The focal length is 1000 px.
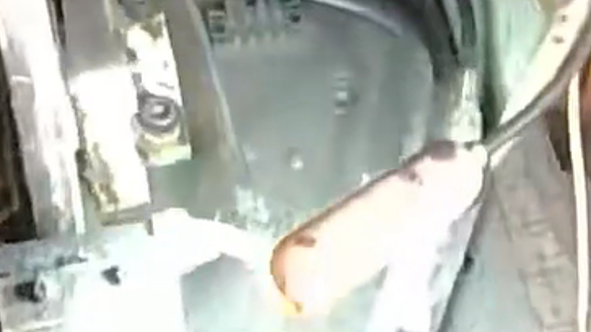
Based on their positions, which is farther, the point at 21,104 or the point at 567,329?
the point at 567,329

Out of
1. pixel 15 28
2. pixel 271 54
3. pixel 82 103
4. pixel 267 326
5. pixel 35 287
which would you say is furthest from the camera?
pixel 271 54

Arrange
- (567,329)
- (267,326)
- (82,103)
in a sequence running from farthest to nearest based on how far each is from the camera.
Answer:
(567,329) → (267,326) → (82,103)

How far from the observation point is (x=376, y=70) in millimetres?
557

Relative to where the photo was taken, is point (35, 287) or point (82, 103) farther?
point (82, 103)

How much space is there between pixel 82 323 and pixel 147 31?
26.3 centimetres

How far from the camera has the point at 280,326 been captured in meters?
0.507

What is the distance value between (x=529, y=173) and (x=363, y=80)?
0.564m

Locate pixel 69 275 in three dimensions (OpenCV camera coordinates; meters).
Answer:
(-0.069, 0.033, 0.308)

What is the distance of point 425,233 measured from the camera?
0.449 metres

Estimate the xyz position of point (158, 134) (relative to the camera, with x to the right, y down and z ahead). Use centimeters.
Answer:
(-7.0, -1.6, 51.7)

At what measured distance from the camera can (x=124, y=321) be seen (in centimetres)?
31.0

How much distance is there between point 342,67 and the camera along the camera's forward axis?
0.567 m

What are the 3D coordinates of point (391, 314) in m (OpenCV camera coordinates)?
(0.044, 0.069, 0.460)

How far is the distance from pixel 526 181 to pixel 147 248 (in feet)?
2.640

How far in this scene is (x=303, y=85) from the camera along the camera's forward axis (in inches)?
22.11

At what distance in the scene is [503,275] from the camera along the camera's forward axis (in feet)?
1.753

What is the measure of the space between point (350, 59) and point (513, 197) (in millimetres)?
548

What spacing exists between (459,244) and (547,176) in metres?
0.629

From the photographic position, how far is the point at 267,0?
56.6 centimetres

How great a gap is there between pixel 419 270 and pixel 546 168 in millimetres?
661

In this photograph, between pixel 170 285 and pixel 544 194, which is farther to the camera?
pixel 544 194

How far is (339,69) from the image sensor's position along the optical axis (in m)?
0.567
